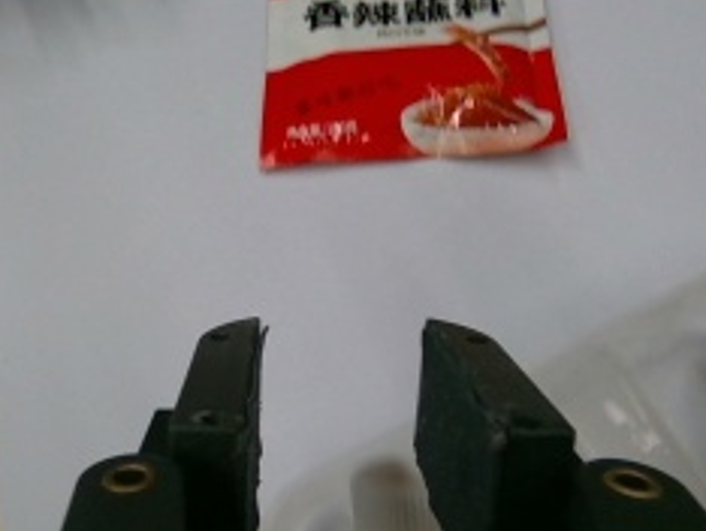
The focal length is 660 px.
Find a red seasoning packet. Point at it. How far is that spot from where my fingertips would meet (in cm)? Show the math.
Where the fingertips would meet: pixel (329, 361), depth ~ 11.2 cm
Red seasoning packet: pixel (411, 73), depth ~ 34.4 cm
Ahead = object depth - fingertip depth = 34.4 - 11.2 = 23.2 cm
Right of the fingertips ~ 6.2 cm
Down from the fingertips ~ -13.7 cm
Straight-line distance = sqrt(ahead**2 + right**2 + down**2) = sqrt(23.2**2 + 6.2**2 + (-13.7)**2) = 27.6 cm
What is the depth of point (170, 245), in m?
0.341
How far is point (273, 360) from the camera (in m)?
0.308
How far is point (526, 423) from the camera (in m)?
0.073
